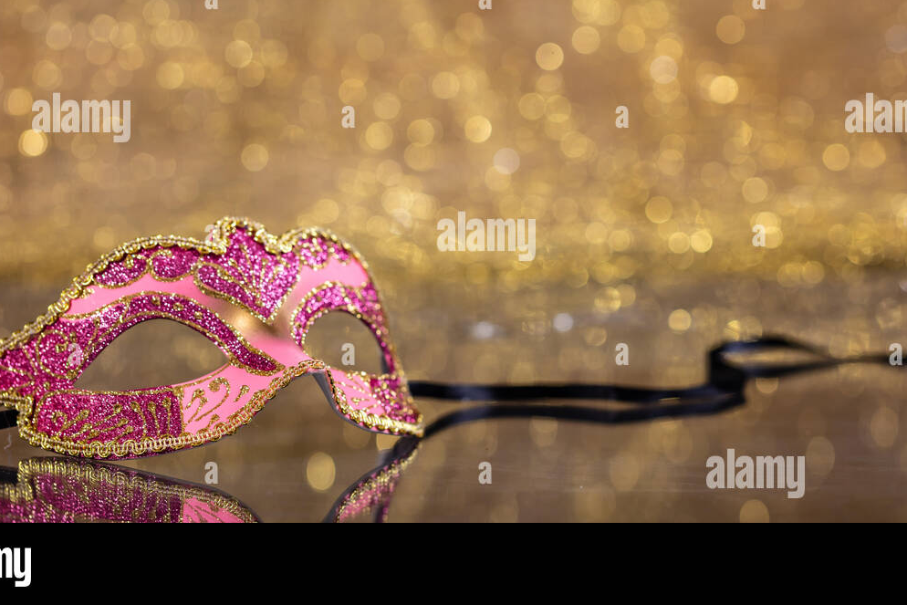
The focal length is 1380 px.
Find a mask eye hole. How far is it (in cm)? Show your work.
Location: (151, 359)
Opposite edges: (71, 362), (222, 350)
Apparent size = sqrt((222 - 71)**2 + (362 - 350)**2) = 151 px
True size ~ 6.7 cm
Depth = focal length * true size / apparent size = 1380 * 6.7 / 151 = 61.2 cm
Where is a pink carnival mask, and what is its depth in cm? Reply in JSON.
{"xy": [200, 307], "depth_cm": 46.2}
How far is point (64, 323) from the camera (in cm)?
45.3
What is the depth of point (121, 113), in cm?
76.9
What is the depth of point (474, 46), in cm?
77.0
